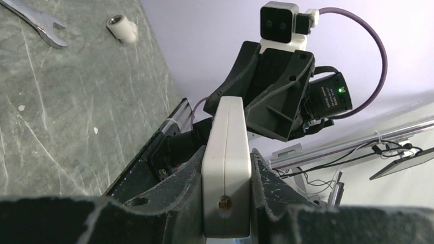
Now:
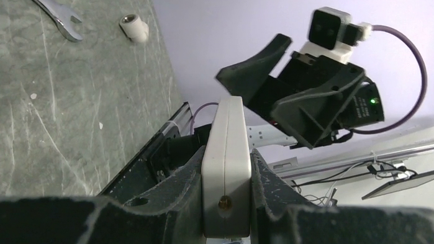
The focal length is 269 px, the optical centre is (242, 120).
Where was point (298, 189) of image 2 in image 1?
[305, 175]
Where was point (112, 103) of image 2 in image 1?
[106, 107]
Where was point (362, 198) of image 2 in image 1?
[370, 179]
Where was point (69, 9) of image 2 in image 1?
[51, 15]
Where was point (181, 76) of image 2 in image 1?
[177, 72]
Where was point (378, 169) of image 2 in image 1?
[383, 149]
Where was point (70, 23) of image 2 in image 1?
[53, 30]
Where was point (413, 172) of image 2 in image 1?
[419, 149]
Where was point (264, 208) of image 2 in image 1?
on the gripper
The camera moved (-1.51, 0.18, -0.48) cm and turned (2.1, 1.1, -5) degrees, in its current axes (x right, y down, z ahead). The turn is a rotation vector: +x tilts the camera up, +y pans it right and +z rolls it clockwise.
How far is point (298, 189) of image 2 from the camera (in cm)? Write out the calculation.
Match in image 1: (305, 175)
Lens distortion: small
Without the rotation = (305, 175) rotated by (-2.1, -1.1, 5) degrees = (295, 190)
Shift in x = 295 − 298 = -3 px, too small to triangulate
Depth ≈ 92.6 cm
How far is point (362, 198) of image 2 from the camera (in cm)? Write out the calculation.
Match in image 1: (370, 179)
Lens distortion: small
Without the rotation = (370, 179) rotated by (-2.1, -1.1, 5) degrees = (359, 200)
Shift in x = 359 − 362 = -3 px, too small to triangulate
Depth ≈ 101.9 cm
